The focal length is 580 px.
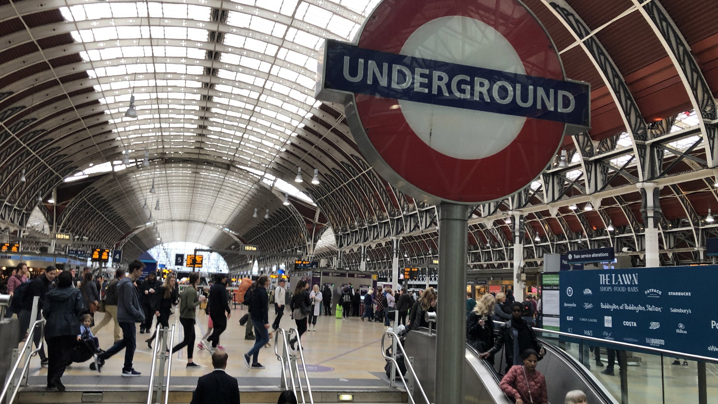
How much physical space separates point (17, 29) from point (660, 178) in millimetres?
24514

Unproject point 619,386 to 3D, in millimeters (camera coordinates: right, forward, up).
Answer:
(3097, 6910, -2199)

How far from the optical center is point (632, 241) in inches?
1646

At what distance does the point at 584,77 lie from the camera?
2055 cm

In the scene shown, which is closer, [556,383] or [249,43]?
[556,383]

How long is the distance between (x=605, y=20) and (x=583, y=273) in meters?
10.2

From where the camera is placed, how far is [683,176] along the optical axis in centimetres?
1819

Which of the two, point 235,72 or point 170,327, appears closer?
point 170,327

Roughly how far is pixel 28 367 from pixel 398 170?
8.01m

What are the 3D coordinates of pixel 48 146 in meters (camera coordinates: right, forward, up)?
(-19.41, 36.28, 3.47)

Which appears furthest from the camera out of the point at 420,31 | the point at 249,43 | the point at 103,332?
the point at 249,43

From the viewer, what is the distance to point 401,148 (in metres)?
1.83

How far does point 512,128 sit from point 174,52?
3051cm

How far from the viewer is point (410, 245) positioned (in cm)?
6034

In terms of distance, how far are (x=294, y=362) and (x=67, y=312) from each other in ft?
10.3

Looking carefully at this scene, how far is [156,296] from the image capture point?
39.5ft

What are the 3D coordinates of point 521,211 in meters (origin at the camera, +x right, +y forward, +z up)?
(7.18, 25.75, -0.44)

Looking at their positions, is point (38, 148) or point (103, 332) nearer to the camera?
point (103, 332)

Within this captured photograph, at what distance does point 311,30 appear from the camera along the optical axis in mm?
25906

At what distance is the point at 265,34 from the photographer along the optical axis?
27.3 m

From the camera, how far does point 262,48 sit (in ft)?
95.9

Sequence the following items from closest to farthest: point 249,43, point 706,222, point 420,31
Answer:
point 420,31, point 249,43, point 706,222

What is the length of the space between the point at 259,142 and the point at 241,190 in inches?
730
